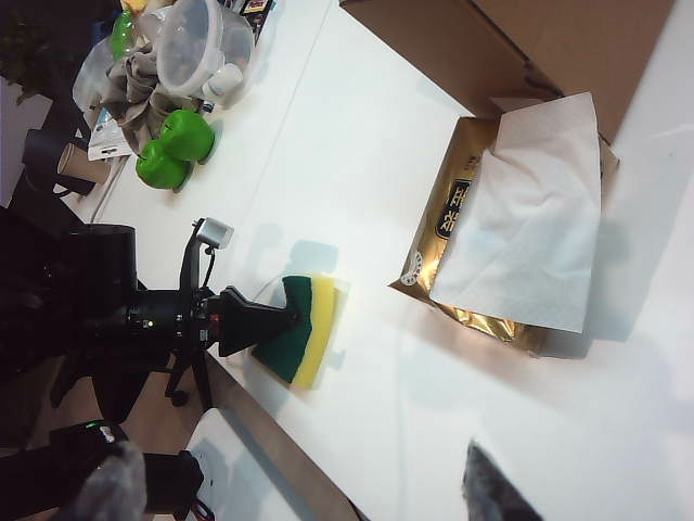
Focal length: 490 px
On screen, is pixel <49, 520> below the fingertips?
yes
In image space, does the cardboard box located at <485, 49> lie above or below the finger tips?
above
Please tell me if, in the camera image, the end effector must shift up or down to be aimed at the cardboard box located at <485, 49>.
up
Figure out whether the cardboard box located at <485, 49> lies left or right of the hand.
right
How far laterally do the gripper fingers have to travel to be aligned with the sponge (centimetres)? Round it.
left: 6
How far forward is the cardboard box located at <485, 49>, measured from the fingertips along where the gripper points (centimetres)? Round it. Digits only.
22
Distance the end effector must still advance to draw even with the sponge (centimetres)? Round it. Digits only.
30
